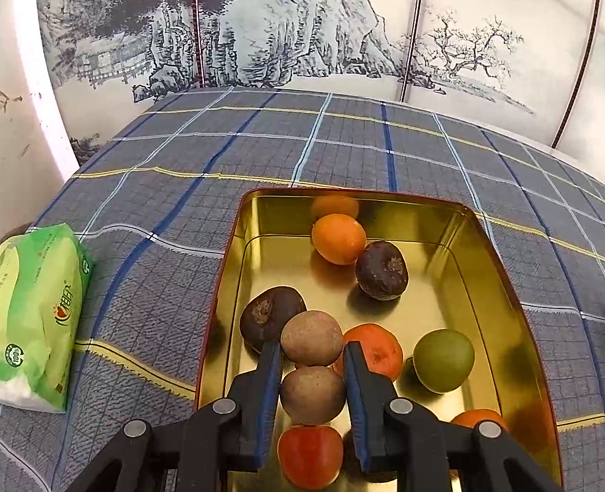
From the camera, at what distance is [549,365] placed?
0.160 meters

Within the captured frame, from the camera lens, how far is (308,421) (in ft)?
0.305

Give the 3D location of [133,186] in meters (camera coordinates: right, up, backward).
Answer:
(-0.192, 0.071, -0.298)

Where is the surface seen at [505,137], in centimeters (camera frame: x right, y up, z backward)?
(41.7, 23.9, -48.9)

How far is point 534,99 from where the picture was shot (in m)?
0.547

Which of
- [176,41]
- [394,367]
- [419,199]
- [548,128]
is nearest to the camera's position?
[394,367]

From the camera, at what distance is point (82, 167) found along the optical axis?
348 millimetres

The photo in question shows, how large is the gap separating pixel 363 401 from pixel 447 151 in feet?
1.358

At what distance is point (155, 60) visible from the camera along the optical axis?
0.568 m

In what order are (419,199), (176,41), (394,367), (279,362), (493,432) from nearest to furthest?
1. (493,432)
2. (279,362)
3. (394,367)
4. (419,199)
5. (176,41)

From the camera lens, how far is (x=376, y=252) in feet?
0.633

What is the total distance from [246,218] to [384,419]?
16.5 centimetres

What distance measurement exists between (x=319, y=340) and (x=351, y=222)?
12.1 cm

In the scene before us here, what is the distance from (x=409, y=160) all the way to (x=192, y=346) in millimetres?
325

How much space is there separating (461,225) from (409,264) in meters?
0.054

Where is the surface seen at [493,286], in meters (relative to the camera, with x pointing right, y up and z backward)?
(0.130, -0.025, -0.171)

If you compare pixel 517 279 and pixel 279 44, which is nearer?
pixel 517 279

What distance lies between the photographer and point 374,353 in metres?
0.143

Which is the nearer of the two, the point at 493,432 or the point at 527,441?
the point at 493,432

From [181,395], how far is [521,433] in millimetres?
204

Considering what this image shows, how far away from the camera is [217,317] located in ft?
0.464

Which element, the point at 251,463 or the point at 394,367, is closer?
the point at 251,463

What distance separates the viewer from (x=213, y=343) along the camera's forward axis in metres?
0.134
